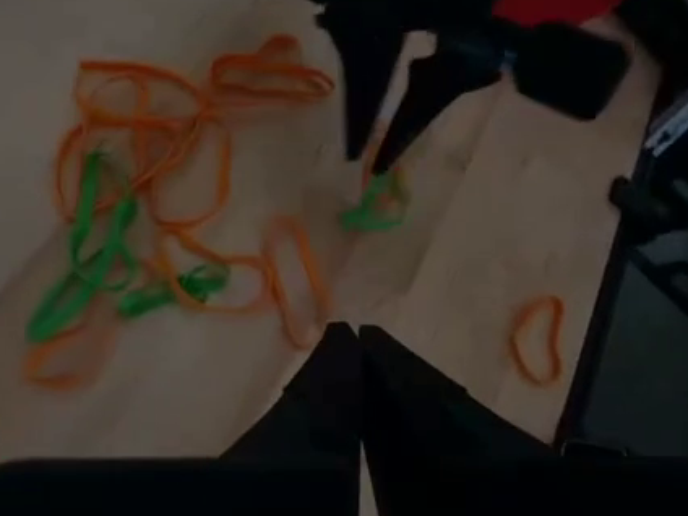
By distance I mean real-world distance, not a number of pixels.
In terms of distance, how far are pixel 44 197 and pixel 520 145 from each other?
1.095 feet

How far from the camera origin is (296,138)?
0.321 metres

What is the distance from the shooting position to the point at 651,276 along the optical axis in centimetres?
173.8

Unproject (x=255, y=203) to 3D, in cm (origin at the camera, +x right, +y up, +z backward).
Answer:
(-5.1, 3.1, -29.9)

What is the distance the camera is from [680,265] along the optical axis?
184.3cm

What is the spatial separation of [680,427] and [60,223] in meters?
1.894

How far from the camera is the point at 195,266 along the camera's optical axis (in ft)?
0.903

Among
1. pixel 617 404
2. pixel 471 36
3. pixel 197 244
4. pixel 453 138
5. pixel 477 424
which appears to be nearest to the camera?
pixel 477 424

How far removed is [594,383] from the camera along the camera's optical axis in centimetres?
40.0

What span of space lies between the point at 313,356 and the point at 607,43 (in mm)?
194

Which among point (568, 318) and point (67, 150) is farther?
point (568, 318)

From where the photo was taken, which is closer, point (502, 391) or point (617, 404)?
point (502, 391)

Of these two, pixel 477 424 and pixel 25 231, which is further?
pixel 25 231

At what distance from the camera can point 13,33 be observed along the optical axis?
0.837 feet

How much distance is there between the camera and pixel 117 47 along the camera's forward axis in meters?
0.279

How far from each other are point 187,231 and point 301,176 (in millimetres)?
79

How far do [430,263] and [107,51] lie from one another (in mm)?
230

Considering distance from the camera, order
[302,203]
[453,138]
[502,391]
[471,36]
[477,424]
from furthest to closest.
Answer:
[453,138] → [502,391] → [302,203] → [471,36] → [477,424]

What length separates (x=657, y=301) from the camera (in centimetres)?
173.5

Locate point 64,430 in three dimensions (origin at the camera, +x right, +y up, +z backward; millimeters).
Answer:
(-127, -79, -230)

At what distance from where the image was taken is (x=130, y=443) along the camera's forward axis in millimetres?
243

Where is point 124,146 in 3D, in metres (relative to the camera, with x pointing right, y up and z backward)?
(-0.116, 0.058, -0.270)

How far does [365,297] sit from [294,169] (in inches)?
3.49
